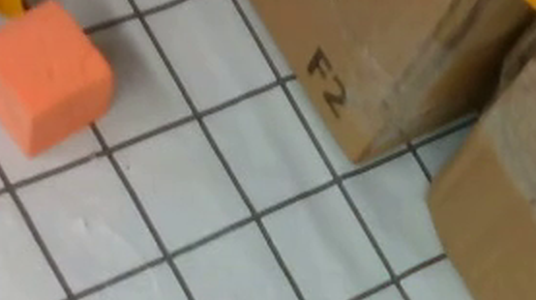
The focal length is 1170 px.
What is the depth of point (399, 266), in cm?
47.6
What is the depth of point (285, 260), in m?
0.460
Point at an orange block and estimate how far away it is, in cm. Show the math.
Location: (43, 78)
Edges: (4, 26), (82, 130)
Apparent size = √((82 - 4)² + (130 - 26)²) = 130 px
Physical size ≈ 4.5 cm
Depth = focal length · physical size / apparent size = 1170 · 4.5 / 130 = 40.5 cm
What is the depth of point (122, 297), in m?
0.435
